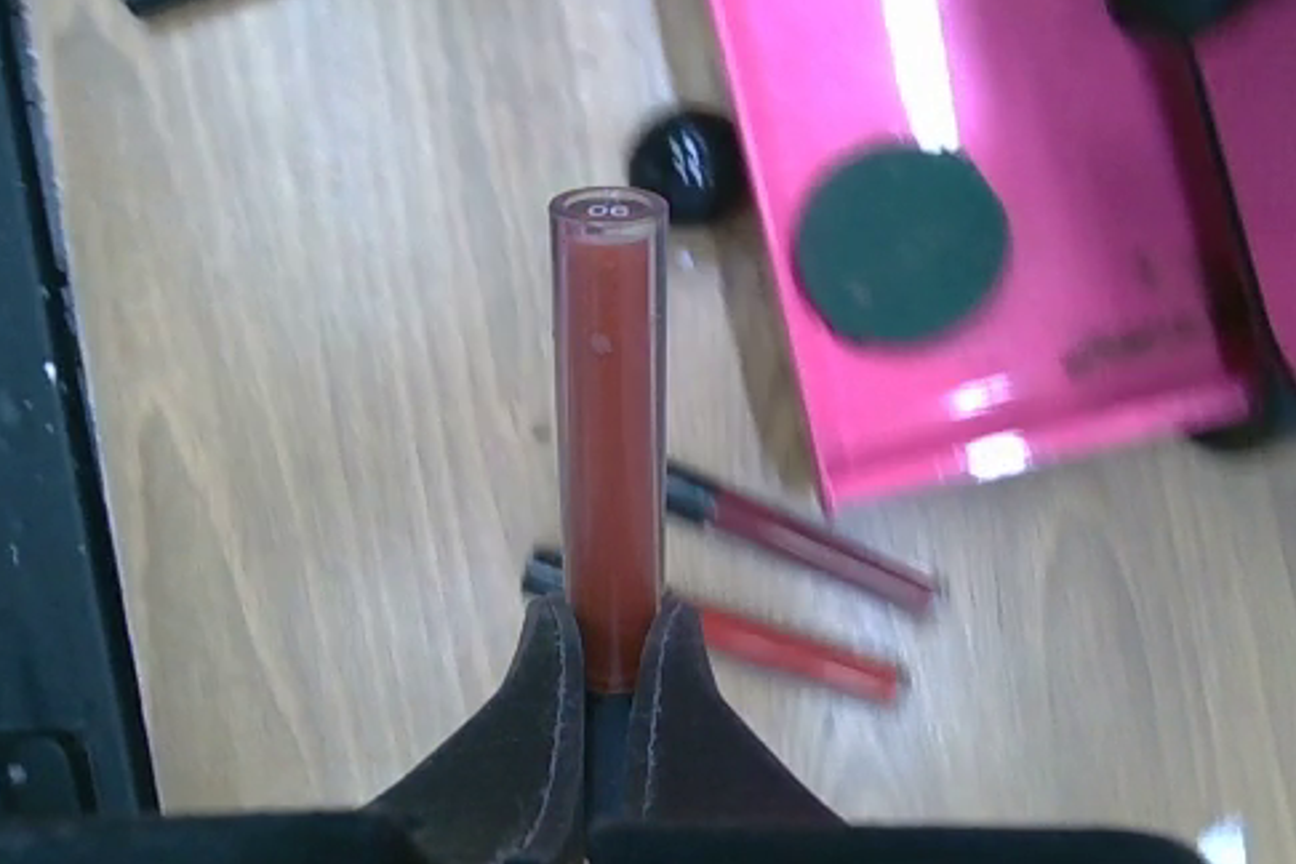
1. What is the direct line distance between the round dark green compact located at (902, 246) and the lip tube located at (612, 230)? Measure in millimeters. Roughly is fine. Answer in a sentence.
A straight line from the round dark green compact located at (902, 246) to the lip tube located at (612, 230) would be 165 millimetres long.
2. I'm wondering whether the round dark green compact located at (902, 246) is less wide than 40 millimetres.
No
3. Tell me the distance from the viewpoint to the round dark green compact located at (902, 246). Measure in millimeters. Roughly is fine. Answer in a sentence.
Along the camera's viewing axis, the round dark green compact located at (902, 246) is 260 millimetres out.
